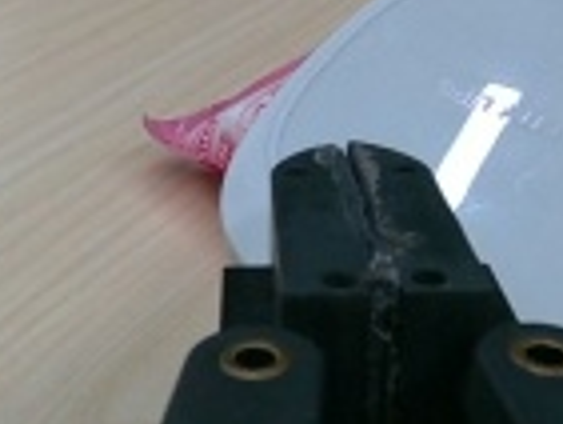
[request] What is the distance between the camera and the surface at (297, 202)?
A) 0.399 metres B) 0.109 metres C) 0.057 metres D) 0.209 metres
[reply] B)
[request] Say whether the surface at (173, 54) is located less than 0.8 metres from the camera that shot this.
A) Yes B) No
[reply] A)
[request] What's the distance to the surface at (477, 222) from the camera position?
A) 0.297 metres B) 0.136 metres C) 0.651 metres
[reply] B)
[request] Between the surface at (25, 94) and the surface at (41, 406), what's the distance?
A) 0.160 metres B) 0.036 metres C) 0.076 metres
[reply] A)
[request] Could you estimate how far the surface at (41, 406) is from the camera?
A) 0.138 metres B) 0.411 metres C) 0.709 metres D) 0.238 metres
[reply] D)
[request] So how far away from us is the surface at (25, 94) in this picture?
A) 0.354 metres B) 0.109 metres C) 0.197 metres
[reply] A)
[request] Checking: how far is the surface at (509, 378) from the surface at (173, 54)?
A) 0.096 metres B) 0.178 metres C) 0.330 metres
[reply] C)
[request] Check: the surface at (465, 210) nearer than 0.06 metres to camera?
A) Yes B) No
[reply] B)
